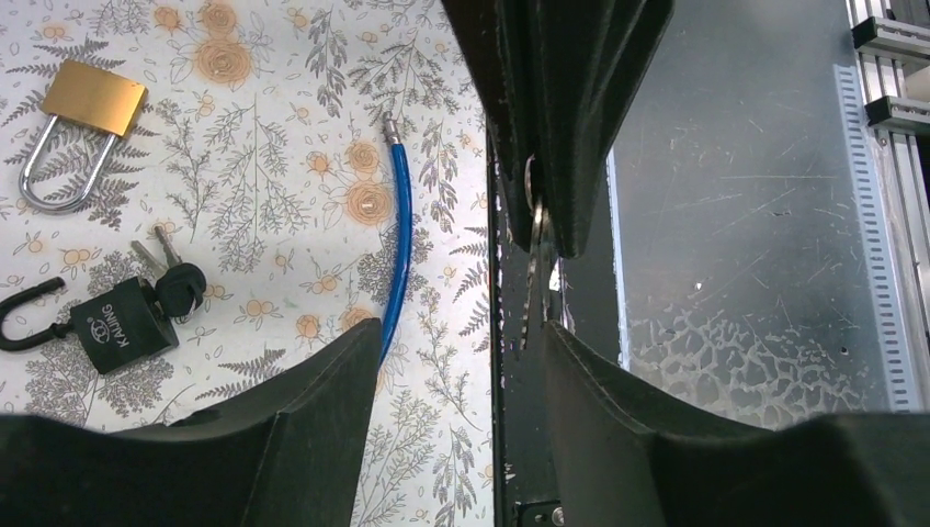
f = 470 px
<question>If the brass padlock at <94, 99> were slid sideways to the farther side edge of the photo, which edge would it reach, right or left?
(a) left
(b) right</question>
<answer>(b) right</answer>
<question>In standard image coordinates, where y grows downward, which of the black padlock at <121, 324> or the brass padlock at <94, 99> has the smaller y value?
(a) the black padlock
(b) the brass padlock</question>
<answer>(b) the brass padlock</answer>
